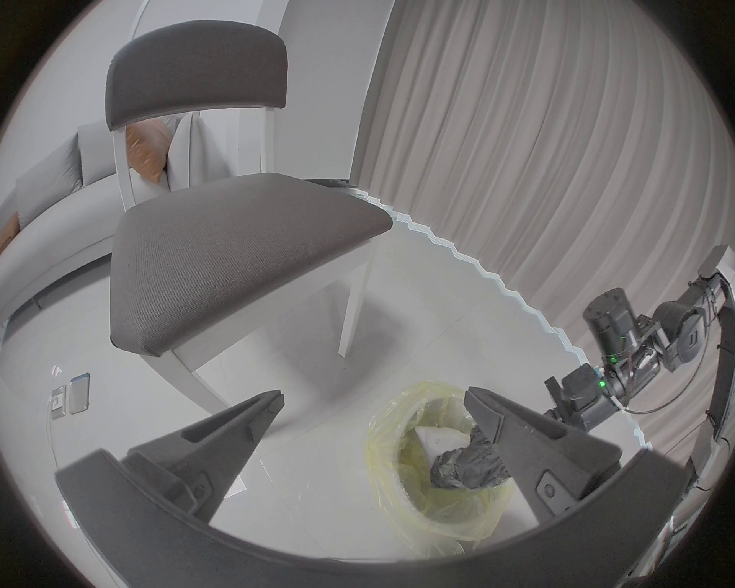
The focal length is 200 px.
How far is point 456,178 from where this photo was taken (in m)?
1.172

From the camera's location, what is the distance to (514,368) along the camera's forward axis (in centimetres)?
69.0

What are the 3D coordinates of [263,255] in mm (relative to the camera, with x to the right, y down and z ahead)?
(-97, -37, 170)

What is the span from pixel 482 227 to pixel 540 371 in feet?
3.038

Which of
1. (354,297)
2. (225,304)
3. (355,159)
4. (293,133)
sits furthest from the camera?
(355,159)

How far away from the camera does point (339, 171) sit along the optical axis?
182.0 cm

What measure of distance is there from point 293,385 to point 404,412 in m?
0.342

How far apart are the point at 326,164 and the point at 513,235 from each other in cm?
170.0

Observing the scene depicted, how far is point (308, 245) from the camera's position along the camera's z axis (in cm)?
19.9

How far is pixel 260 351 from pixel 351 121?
6.738 feet

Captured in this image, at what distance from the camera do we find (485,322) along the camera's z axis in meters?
0.865

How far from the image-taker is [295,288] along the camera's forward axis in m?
0.226

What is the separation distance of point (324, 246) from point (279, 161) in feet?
5.696

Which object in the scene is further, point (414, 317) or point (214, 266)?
point (414, 317)

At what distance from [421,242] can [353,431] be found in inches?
48.59

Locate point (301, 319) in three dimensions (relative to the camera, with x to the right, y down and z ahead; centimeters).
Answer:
(-22.8, 8.6, 66.4)

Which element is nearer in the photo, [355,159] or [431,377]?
[431,377]

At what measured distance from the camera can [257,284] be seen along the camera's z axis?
15.4cm

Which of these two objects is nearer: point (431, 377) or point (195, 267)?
point (195, 267)

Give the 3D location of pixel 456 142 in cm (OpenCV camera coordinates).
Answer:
(61.6, -105.1, 108.7)

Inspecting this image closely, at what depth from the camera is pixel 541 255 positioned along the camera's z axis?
3.066ft

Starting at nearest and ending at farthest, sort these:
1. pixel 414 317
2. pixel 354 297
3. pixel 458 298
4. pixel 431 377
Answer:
1. pixel 354 297
2. pixel 431 377
3. pixel 414 317
4. pixel 458 298

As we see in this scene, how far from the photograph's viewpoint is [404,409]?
28.9 centimetres
